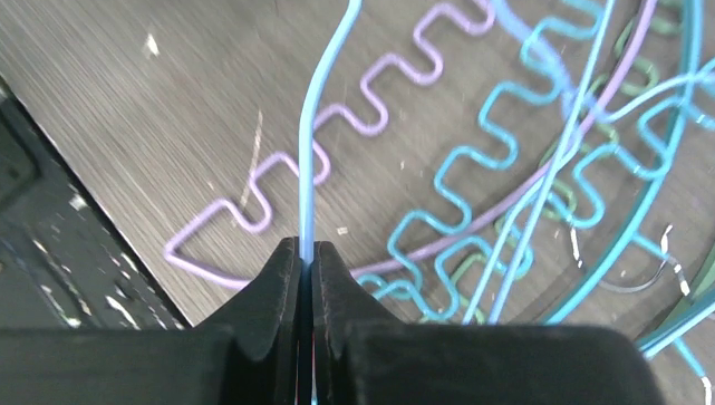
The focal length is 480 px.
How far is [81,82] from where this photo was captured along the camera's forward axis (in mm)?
329

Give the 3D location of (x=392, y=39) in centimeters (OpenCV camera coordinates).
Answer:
(2.3, -11.1, 32.9)

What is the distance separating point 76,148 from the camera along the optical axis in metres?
0.322

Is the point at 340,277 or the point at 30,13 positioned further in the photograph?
the point at 30,13

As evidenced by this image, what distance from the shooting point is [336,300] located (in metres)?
0.093

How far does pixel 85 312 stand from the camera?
0.308 meters

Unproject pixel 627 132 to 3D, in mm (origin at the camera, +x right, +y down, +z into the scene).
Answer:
(170, -45, 319)

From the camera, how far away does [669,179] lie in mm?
314

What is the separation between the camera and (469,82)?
1.065 ft

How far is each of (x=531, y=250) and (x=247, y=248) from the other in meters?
0.180

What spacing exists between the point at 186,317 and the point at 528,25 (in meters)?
0.297

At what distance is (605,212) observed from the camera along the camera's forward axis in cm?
31.3

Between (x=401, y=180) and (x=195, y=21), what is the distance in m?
0.184

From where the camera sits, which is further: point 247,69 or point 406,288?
point 247,69

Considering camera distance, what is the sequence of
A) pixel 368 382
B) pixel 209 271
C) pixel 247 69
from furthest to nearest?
pixel 247 69, pixel 209 271, pixel 368 382

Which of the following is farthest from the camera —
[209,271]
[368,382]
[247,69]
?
[247,69]

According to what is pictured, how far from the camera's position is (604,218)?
312 millimetres

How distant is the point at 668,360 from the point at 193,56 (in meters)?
0.359

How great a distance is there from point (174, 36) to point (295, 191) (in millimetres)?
144

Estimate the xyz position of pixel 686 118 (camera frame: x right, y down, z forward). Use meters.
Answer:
(0.205, -0.053, 0.318)

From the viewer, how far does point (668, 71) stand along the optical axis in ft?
1.056

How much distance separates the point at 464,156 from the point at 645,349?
0.151 metres
